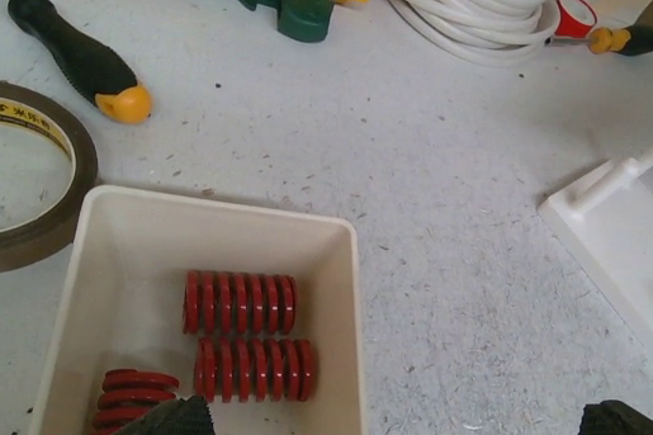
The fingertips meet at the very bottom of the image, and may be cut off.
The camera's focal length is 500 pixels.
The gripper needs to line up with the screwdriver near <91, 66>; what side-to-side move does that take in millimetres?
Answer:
left by 169
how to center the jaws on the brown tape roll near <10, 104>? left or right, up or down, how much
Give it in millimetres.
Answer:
left by 198, then up by 34
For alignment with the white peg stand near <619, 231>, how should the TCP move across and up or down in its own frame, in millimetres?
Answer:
right by 183, then down by 89
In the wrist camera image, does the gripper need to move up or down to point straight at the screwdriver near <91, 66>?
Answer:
up
